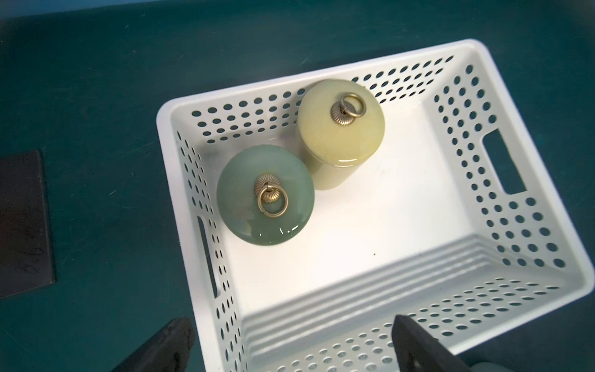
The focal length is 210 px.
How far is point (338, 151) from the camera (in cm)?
17.2
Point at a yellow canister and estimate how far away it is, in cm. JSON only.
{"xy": [339, 115], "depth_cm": 17.1}
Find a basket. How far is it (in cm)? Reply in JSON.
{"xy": [443, 238], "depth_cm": 26.2}
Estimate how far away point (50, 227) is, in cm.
22.4
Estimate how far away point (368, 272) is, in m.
0.245
